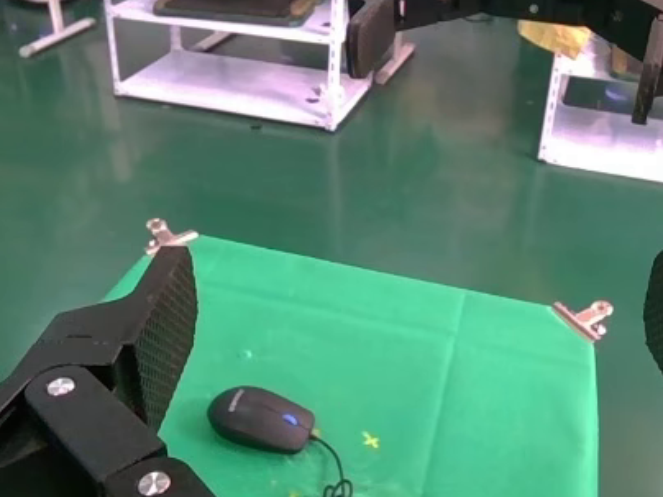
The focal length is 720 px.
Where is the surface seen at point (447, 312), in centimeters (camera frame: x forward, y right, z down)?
(86.0, 14.1, 7.7)

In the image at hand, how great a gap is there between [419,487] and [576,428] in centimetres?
18.3

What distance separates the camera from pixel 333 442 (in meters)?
0.708

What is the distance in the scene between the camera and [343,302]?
34.34 inches

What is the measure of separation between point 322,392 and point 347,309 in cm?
13.7

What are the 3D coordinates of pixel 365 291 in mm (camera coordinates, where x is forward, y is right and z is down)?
(892, 44, 52)

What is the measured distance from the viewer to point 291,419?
692 mm

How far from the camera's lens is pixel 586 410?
0.739m

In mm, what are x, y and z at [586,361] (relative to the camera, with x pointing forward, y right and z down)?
(798, 292, 129)

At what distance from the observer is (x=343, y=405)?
0.743 meters

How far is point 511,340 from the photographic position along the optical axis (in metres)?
0.823

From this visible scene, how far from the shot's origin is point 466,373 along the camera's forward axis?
2.562 feet

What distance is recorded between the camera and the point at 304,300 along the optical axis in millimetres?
875

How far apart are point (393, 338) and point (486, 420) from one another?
5.87 inches

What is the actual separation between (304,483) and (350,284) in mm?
295

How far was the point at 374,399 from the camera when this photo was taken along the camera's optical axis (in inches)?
29.58
